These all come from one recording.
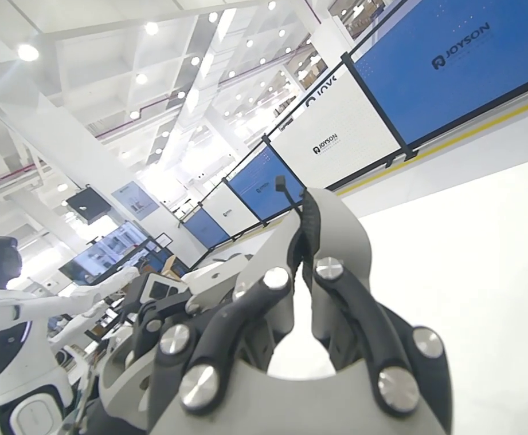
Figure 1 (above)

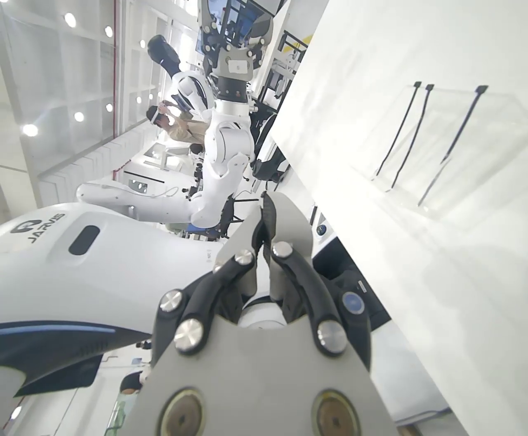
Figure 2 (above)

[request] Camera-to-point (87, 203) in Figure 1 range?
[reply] Seen from the camera, point (87, 203) in Figure 1 lies at a depth of 5.1m.
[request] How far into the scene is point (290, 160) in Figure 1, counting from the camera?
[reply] Point (290, 160) in Figure 1 lies at roughly 3.1m from the camera.
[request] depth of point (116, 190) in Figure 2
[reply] The distance between the lens and point (116, 190) in Figure 2 is 0.5m.
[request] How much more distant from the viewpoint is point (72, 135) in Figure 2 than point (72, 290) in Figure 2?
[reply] The distance from the camera to point (72, 135) in Figure 2 minus the distance to point (72, 290) in Figure 2 comes out to 3.7m.
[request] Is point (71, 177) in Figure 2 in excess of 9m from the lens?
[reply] nope
